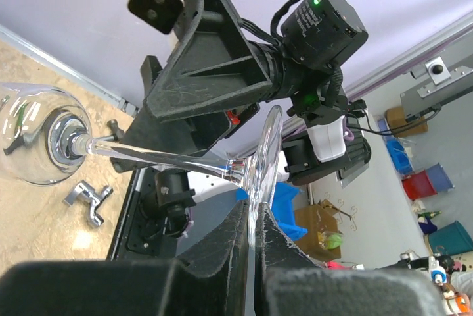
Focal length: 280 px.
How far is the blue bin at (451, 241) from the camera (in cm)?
223.3
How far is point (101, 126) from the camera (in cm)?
61.7
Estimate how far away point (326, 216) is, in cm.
203.7
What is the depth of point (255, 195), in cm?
12.8
